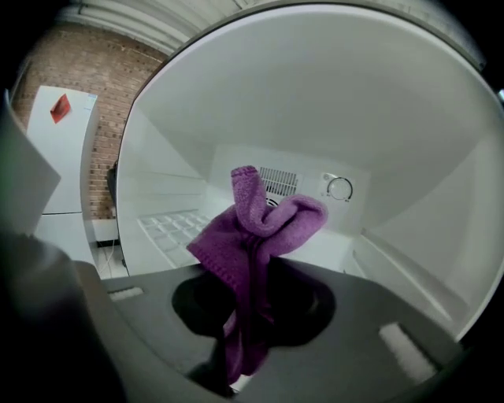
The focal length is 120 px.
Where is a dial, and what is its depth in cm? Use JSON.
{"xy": [340, 188], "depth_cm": 16.5}
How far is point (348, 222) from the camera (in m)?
0.160
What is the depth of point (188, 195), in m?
0.256
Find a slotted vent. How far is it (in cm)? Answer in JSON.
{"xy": [279, 183], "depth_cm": 20.8}
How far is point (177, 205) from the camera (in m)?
0.235
